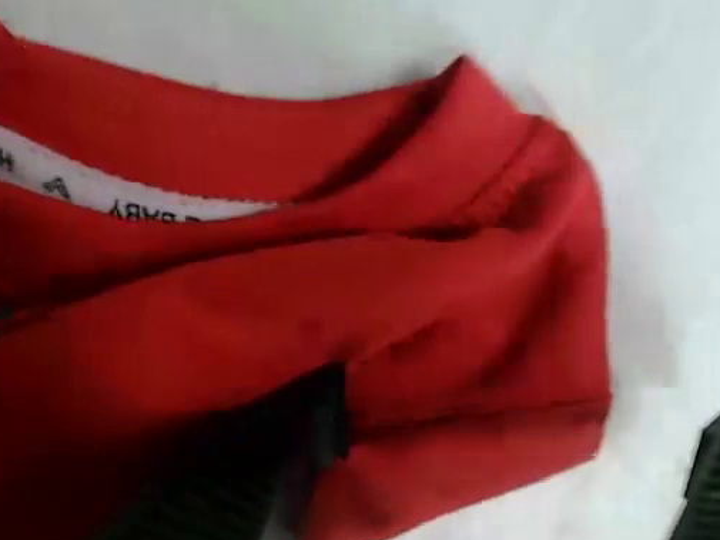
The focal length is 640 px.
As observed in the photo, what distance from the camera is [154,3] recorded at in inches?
5.12

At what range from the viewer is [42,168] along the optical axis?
133 mm

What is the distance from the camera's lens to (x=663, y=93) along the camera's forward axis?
132 mm

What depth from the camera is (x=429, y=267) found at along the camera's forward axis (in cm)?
12.7

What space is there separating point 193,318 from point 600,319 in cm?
8.4

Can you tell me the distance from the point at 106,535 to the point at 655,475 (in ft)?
0.372

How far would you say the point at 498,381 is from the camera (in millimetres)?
132

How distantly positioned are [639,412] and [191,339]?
97 millimetres

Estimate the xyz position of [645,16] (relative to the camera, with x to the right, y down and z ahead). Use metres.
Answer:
(0.058, -0.051, 0.131)

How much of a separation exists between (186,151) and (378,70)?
42mm

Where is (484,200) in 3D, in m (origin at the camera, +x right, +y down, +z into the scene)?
(0.026, -0.015, 0.136)

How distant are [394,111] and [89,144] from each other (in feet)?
0.200

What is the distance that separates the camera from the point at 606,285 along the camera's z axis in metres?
0.134

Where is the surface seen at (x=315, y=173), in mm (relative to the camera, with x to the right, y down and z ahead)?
(-9, -20, 133)

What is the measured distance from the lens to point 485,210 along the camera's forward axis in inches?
5.36

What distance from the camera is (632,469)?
0.140 m

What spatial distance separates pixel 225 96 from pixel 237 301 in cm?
4.1

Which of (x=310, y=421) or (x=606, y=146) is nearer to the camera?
(x=310, y=421)

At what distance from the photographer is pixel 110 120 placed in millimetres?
129
